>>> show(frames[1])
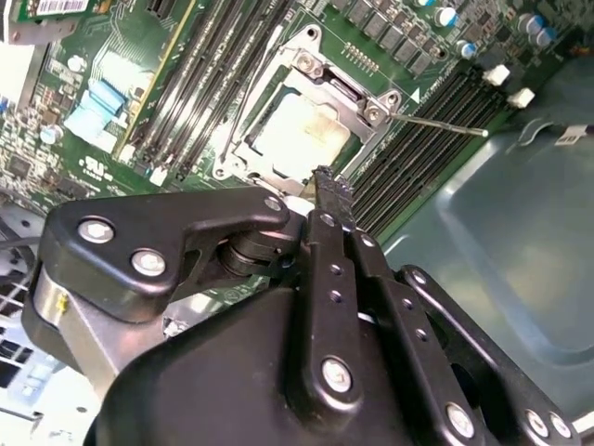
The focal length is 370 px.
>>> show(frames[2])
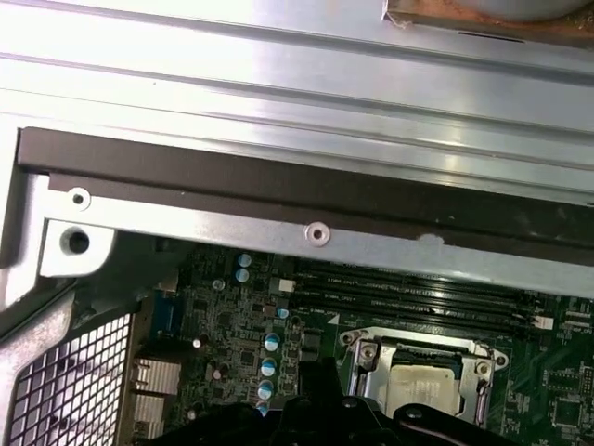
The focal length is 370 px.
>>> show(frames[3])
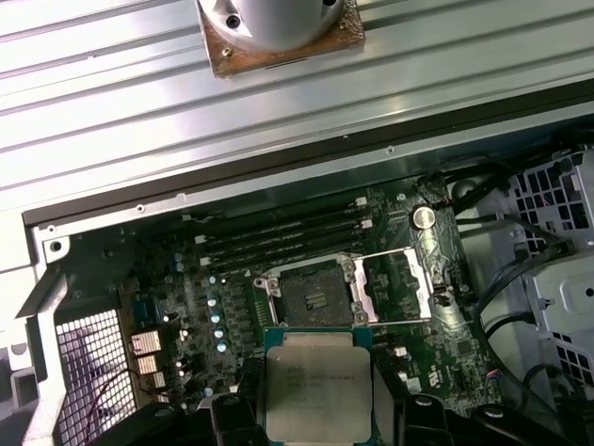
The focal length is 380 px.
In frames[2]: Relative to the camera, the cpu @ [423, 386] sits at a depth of 8.4 inches.
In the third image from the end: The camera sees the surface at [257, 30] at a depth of 7.2 inches.
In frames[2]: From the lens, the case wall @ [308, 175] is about 2.9 inches away.
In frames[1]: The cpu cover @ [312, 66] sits 7.4 inches from the camera.
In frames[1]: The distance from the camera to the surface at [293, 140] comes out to 8.1 inches.
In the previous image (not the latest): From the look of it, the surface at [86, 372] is 5.9 inches from the camera.
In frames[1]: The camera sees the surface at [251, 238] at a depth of 4.2 inches.
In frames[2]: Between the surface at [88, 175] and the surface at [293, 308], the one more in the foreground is the surface at [88, 175].
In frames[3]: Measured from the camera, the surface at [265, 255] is 13.5 inches away.
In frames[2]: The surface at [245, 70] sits 9.8 inches from the camera.
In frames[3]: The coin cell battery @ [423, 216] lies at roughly 13.4 inches from the camera.
